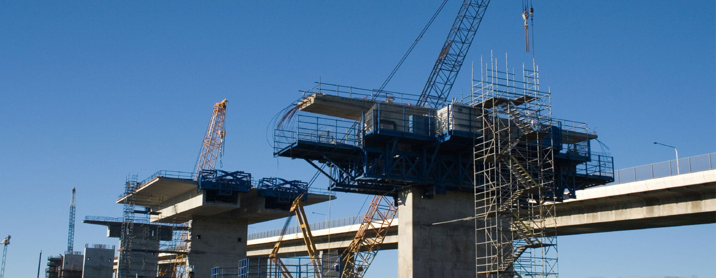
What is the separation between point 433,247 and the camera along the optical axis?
45.9 metres

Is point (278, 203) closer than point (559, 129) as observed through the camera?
No

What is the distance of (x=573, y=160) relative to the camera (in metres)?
49.6

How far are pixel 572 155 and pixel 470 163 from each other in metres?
6.82

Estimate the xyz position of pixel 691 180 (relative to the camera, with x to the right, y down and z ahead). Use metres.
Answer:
(21.49, 2.68, 50.59)

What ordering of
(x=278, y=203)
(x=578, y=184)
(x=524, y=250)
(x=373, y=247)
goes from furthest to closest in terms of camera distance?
(x=278, y=203), (x=373, y=247), (x=578, y=184), (x=524, y=250)

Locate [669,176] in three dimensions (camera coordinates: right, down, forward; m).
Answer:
(20.63, 2.52, 52.09)

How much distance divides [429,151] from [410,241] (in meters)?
5.56

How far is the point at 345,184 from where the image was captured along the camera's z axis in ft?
156

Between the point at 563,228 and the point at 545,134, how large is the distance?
23.8 meters

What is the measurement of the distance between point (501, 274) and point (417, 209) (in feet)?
20.3

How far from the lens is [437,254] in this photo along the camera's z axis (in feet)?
151

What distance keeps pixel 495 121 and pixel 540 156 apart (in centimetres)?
348

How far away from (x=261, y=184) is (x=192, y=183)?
6.45m

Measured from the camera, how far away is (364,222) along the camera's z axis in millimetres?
65375

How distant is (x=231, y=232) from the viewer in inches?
3086

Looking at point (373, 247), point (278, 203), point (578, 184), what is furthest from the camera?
point (278, 203)

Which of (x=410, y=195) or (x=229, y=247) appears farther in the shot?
(x=229, y=247)

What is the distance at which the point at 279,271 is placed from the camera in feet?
153

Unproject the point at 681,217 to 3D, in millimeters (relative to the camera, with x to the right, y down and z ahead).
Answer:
(22542, 5466, 54688)

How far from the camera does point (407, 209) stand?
4675cm

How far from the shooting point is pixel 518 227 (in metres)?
43.2
